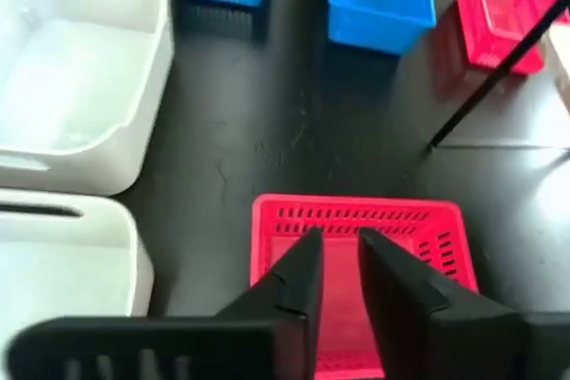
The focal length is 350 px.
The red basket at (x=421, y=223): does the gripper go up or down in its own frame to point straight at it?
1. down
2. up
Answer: 1
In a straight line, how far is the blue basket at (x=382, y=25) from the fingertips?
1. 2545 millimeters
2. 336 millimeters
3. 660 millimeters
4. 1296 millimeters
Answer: 2
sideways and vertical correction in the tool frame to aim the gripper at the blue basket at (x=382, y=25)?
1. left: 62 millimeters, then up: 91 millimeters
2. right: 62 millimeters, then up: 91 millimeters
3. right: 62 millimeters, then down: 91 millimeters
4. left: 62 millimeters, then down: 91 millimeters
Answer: 2
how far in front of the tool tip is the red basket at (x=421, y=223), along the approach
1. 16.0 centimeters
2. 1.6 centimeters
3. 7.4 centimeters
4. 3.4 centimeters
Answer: 1
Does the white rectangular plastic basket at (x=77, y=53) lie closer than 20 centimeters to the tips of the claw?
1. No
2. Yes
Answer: 1
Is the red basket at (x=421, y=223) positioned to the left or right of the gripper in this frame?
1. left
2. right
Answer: 2
